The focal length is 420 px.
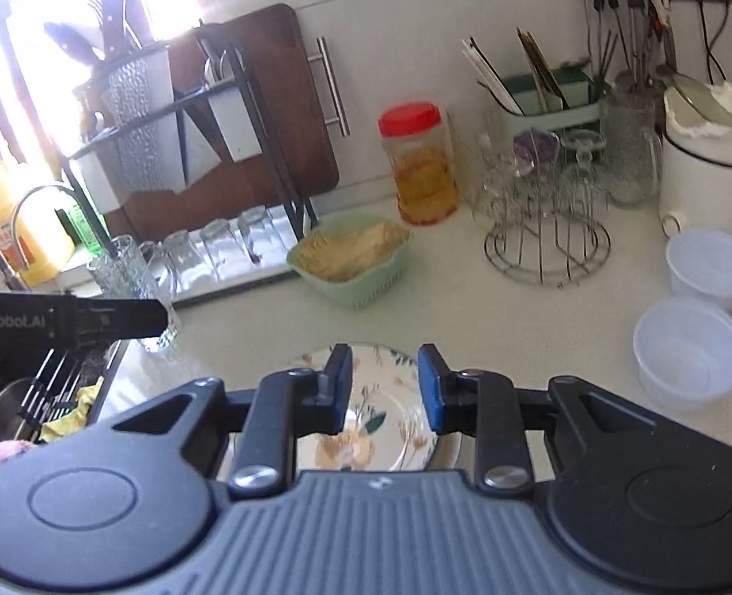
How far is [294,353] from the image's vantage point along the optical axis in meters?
0.498

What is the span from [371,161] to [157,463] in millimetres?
672

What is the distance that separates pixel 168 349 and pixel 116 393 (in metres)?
0.103

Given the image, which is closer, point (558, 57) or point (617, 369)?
point (617, 369)

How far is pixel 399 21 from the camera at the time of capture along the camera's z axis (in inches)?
20.90

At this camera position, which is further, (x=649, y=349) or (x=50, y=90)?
(x=50, y=90)

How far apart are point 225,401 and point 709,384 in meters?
0.411

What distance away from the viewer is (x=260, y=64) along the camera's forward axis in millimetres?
530

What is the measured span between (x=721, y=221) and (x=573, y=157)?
21.4 cm

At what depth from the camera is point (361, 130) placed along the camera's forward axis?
0.640 metres

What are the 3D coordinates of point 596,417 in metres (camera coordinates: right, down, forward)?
(0.047, 0.026, 0.077)

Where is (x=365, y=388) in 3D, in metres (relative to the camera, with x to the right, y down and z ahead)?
(-0.001, 0.087, 0.398)

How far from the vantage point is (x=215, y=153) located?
0.513 metres

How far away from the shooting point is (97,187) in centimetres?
49.6

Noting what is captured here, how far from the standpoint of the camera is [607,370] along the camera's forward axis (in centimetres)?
36.1

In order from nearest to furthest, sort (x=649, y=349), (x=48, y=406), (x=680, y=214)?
1. (x=649, y=349)
2. (x=680, y=214)
3. (x=48, y=406)

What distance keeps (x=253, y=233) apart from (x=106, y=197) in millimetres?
234

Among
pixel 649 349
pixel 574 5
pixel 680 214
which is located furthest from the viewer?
pixel 574 5

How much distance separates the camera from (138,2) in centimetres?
47.4

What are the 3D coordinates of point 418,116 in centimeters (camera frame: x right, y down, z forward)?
(7.2, -24.9, 54.9)

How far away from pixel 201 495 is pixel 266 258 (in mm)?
600

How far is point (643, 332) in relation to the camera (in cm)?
33.2
